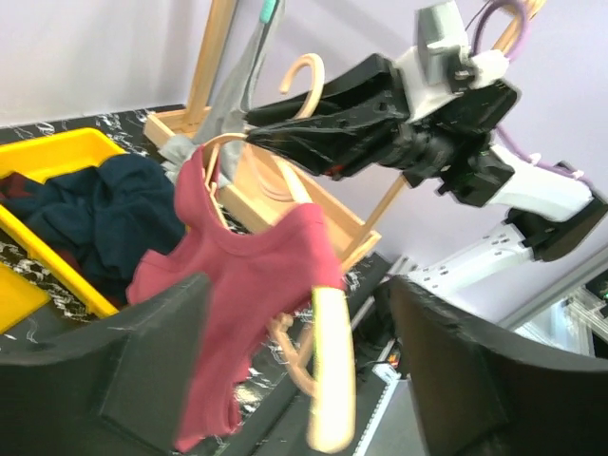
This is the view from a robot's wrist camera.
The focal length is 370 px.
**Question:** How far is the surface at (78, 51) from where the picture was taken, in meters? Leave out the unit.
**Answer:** 0.725

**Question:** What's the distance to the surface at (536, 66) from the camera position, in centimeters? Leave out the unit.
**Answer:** 69.2

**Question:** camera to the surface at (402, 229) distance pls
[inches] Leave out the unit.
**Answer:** 37.6

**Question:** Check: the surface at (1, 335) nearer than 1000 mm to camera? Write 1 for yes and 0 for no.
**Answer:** 1

